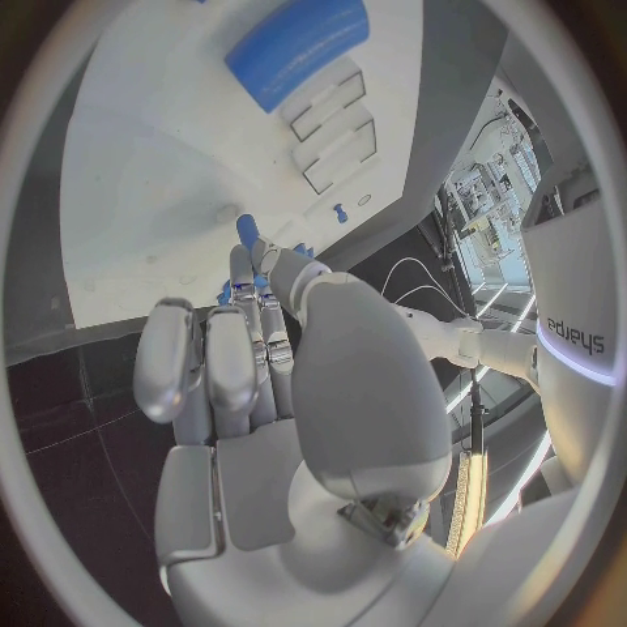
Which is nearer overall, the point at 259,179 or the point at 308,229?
the point at 259,179

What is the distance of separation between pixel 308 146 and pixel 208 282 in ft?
0.666

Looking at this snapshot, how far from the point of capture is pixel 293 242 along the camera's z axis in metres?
0.257

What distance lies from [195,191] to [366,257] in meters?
0.689

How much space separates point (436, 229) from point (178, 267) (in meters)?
0.895

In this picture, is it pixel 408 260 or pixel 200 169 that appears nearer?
pixel 200 169

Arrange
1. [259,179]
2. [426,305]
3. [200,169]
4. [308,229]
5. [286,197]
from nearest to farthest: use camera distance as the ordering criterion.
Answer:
[200,169] < [259,179] < [286,197] < [308,229] < [426,305]

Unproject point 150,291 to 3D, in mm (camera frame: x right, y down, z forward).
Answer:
(-192, -21, 166)

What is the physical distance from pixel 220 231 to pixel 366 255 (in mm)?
602

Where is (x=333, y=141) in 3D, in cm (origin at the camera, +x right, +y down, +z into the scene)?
(2.1, -10.4, 10.9)

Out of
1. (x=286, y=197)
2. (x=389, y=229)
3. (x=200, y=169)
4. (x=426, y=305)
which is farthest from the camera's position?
(x=426, y=305)

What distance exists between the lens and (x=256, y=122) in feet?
0.279

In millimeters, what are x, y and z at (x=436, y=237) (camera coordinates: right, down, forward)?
(569, -265, 619)

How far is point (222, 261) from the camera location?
209mm

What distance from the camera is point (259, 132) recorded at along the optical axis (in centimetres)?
9.2

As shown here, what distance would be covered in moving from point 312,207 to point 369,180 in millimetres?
82

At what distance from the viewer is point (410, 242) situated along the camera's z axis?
64.4 centimetres

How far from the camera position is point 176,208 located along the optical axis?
0.106m

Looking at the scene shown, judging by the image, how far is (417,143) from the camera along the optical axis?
161 mm

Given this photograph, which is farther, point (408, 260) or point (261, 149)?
point (408, 260)

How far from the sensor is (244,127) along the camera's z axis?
3.32 inches

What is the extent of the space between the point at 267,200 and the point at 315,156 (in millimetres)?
63

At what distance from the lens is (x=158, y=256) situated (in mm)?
133
